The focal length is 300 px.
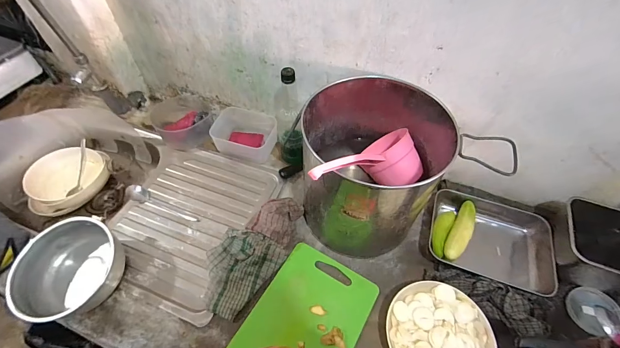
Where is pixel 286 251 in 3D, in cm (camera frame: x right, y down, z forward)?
(-5.2, 17.0, 66.0)

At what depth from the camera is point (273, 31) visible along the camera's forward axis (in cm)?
62.2

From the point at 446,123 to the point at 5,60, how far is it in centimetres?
123.5

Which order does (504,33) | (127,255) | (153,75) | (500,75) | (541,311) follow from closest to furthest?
(504,33) < (500,75) < (541,311) < (127,255) < (153,75)

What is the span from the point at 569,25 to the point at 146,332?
0.878 meters

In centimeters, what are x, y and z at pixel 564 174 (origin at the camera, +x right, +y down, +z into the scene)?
(52.8, 0.0, 62.1)

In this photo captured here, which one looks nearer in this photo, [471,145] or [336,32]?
[336,32]

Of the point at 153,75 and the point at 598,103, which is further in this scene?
the point at 153,75

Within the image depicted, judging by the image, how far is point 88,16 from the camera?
0.704 m

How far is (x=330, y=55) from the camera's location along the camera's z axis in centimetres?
61.8

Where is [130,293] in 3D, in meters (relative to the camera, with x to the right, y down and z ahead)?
(-0.367, 0.246, 0.612)

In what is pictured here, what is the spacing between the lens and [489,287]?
589 millimetres

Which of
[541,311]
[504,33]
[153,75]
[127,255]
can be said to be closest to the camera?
[504,33]

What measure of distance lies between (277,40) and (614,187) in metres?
0.744

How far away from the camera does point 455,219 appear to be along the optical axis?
687 millimetres

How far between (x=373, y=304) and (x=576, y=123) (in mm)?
515

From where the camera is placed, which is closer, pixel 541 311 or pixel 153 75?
pixel 541 311

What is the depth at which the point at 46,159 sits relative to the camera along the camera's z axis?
0.830m

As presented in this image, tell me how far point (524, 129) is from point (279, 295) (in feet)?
1.958

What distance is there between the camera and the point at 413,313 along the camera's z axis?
1.855 feet

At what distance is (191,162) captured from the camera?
824mm

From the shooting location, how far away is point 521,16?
451mm

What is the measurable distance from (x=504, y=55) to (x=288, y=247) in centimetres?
54.5
